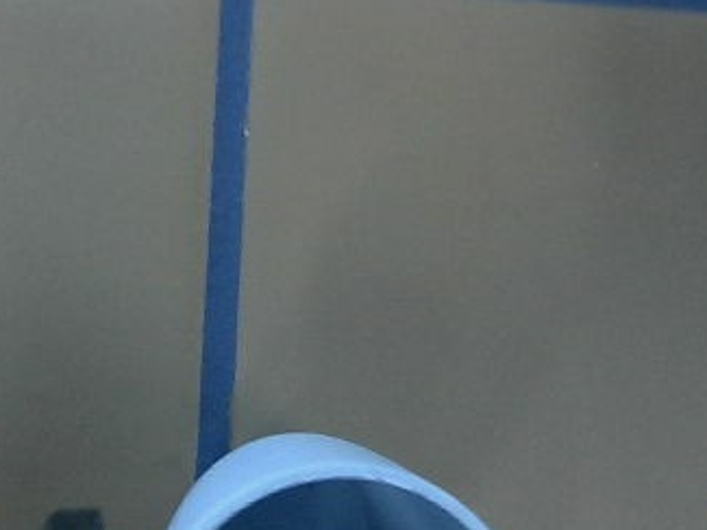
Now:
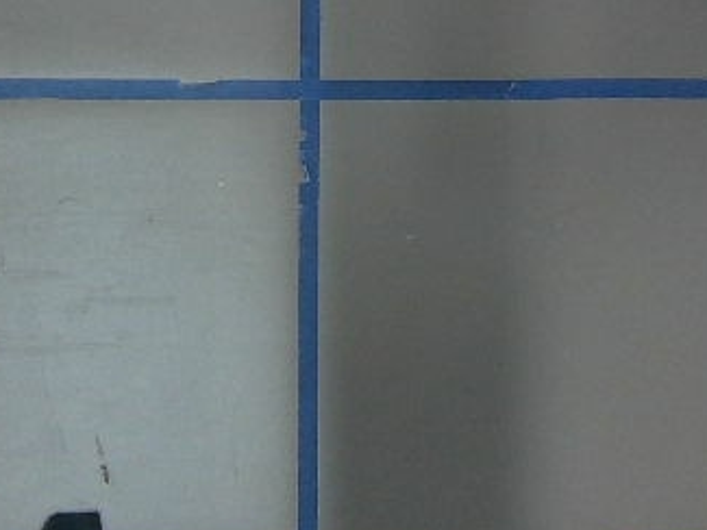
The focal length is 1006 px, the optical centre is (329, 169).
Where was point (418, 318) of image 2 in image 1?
out of view
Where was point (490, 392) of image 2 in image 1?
out of view
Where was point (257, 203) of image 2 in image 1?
out of view
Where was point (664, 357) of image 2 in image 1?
out of view
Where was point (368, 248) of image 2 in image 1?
out of view
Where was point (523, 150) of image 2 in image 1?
out of view
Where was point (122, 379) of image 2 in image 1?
out of view
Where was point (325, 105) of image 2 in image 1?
out of view
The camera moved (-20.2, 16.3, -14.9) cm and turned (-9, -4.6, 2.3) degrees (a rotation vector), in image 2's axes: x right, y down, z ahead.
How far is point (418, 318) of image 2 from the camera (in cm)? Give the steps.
In image 1: out of view, so can't triangulate
Estimated depth ≈ 51.0 cm
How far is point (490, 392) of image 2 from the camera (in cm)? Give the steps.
In image 1: out of view, so can't triangulate
Estimated depth ≈ 51.5 cm
